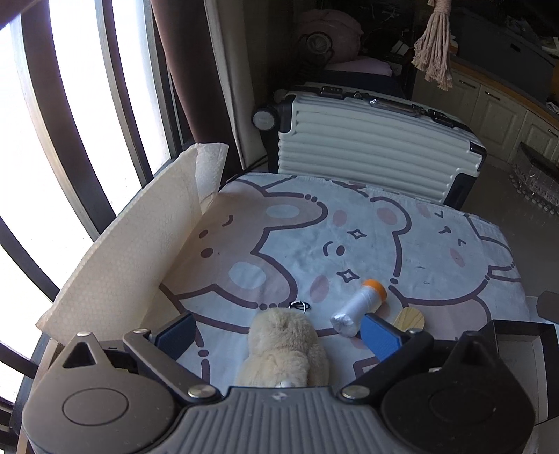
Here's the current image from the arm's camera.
From the viewpoint of this photo, the white ribbed suitcase at (370, 147) is 499 millimetres away.
The z-distance from the camera to pixel (368, 327) is 130 millimetres.
The orange cap at (375, 287) is at a depth of 357 millimetres.
The bear-print cloth at (367, 244) lies at roughly 465 millimetres from the camera.
The distance from the camera to pixel (187, 386) is 63 millimetres.
The camera sees the beige plush toy at (285, 343) at a depth of 280 millimetres.
From the viewpoint of this photo, the white paper sheet at (139, 240) is 343 millimetres away.
The camera is separated from pixel (443, 297) by 387 millimetres.
